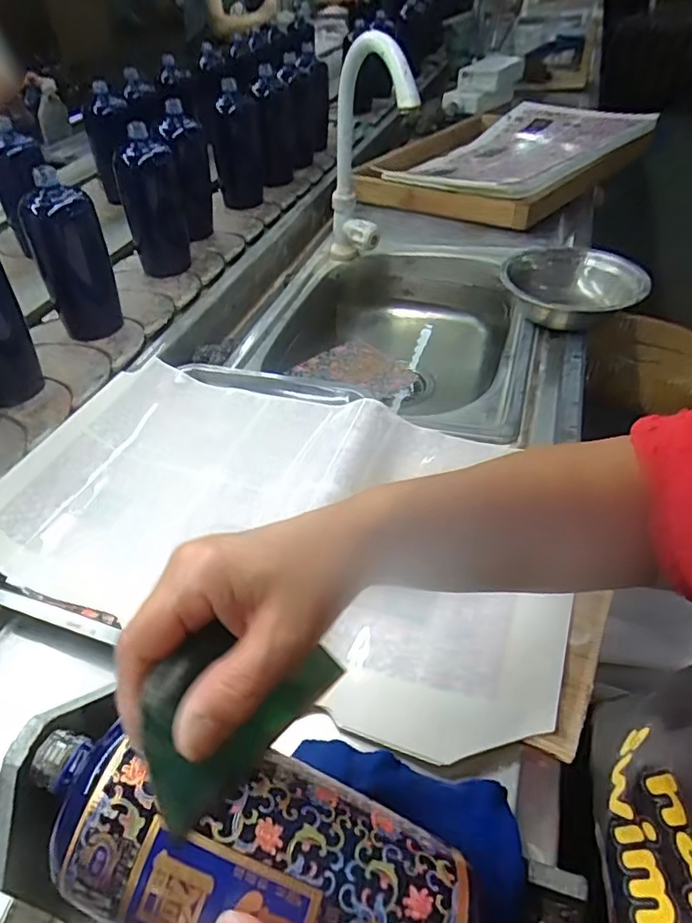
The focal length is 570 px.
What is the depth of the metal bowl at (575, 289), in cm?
70.9
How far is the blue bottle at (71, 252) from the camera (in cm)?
71.0
